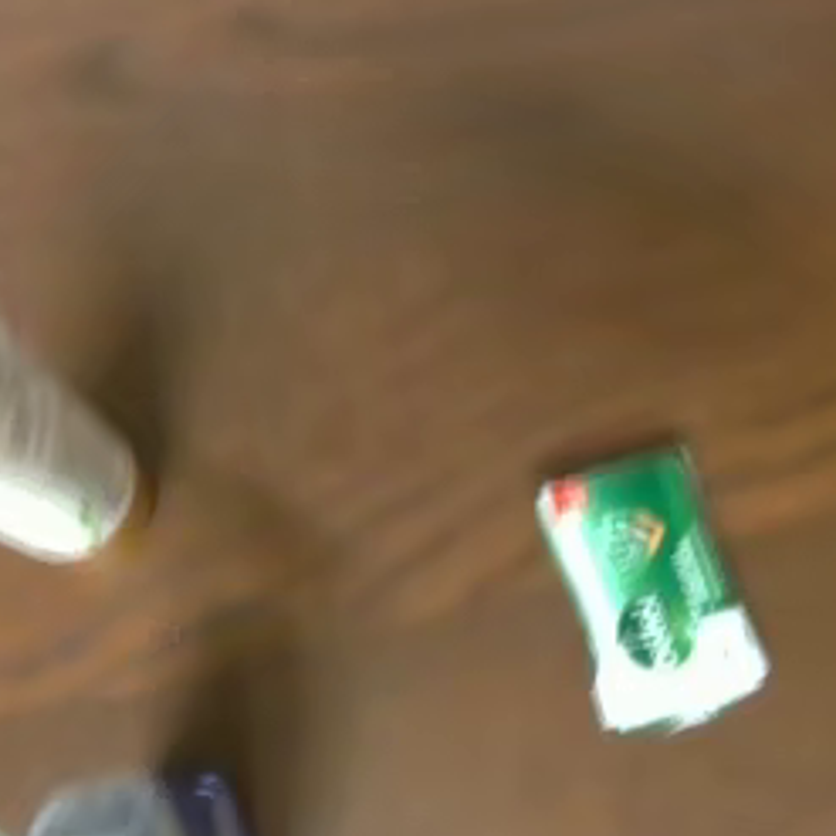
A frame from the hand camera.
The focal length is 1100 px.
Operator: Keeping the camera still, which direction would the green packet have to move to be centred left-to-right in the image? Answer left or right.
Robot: left
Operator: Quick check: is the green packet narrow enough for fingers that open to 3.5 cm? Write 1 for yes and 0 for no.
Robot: 0
